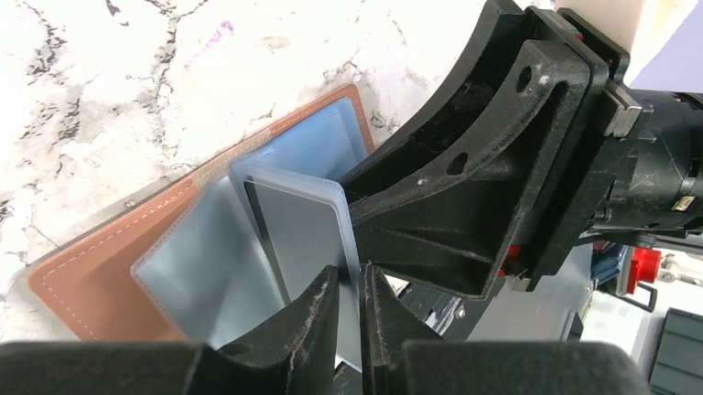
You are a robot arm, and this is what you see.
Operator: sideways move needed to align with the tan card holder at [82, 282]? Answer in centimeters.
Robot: 8.9 centimeters to the left
